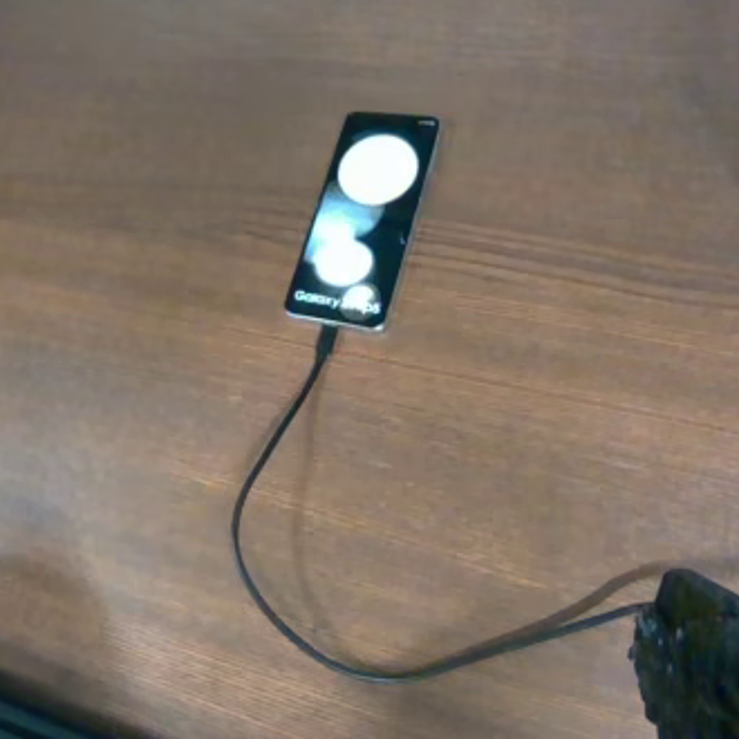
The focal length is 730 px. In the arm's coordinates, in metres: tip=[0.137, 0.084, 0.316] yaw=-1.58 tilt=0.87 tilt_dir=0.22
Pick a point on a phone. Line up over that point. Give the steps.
Phone: at (361, 231)
Going straight down, the gripper lands at: (470, 639)
Offset right in the image ≈ -0.053 m
Offset up in the image ≈ 0.257 m
Image right, in the arm's axes = (cos(yaw), sin(yaw)) = (cos(-1.58), sin(-1.58)) = (-0.009, -1.000)
Image up, in the arm's axes = (-sin(yaw), cos(yaw)) = (1.000, -0.009)
Move = offset right × image right + offset up × image up = -0.053 × (-0.009, -1.000) + 0.257 × (1.000, -0.009) = (0.257, 0.051) m
New position = tip + move = (0.137, 0.084) + (0.257, 0.051) = (0.394, 0.135) m
Length of the move = √(0.257² + 0.051²) = 0.262 m
Lined up to begin with (within 0.02 m)? 0.262 ≥ 0.02, so no
